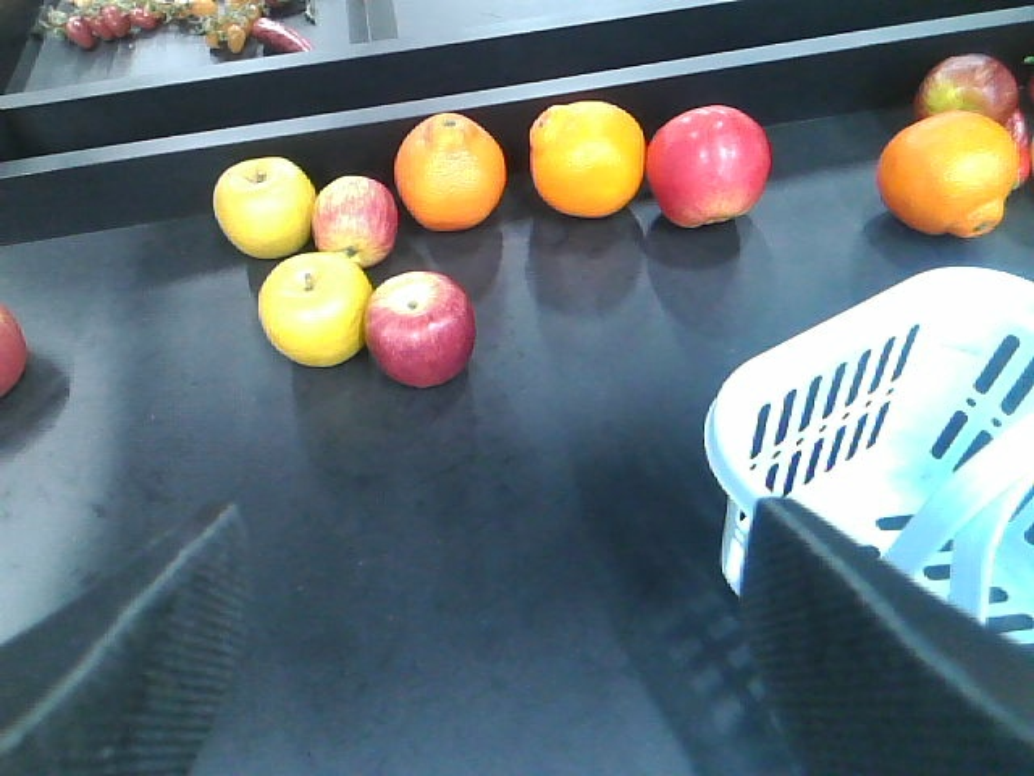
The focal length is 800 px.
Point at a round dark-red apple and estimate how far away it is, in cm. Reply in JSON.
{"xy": [422, 330], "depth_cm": 52.9}
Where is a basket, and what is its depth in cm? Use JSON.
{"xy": [884, 419], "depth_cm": 47.8}
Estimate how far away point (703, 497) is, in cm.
50.1
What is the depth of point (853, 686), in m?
0.089
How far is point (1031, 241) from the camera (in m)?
0.624
